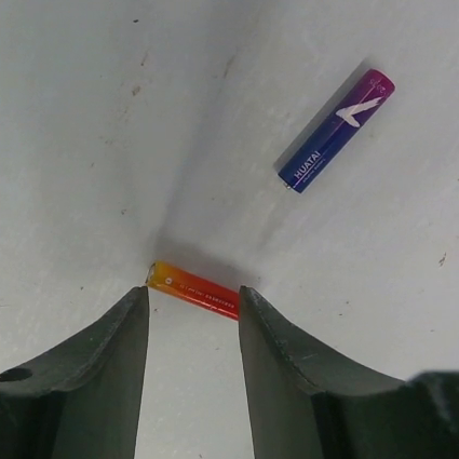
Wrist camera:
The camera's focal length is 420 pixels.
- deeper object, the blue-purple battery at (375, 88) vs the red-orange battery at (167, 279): the red-orange battery
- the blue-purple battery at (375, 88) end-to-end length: 42 mm
